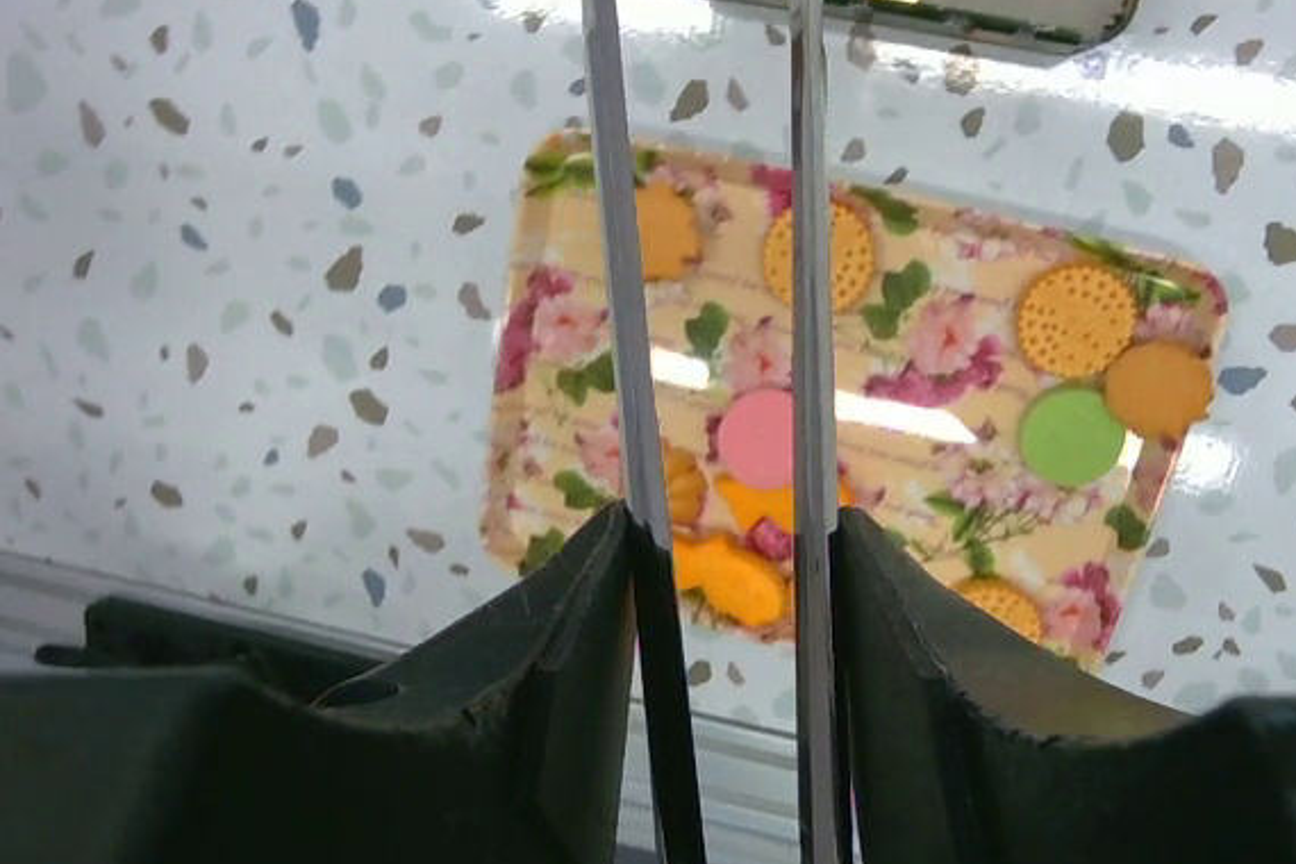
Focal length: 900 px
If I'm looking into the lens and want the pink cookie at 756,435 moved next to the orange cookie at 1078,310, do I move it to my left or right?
Left

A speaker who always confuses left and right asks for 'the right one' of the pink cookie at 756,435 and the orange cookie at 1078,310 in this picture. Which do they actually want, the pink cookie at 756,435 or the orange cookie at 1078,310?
The pink cookie

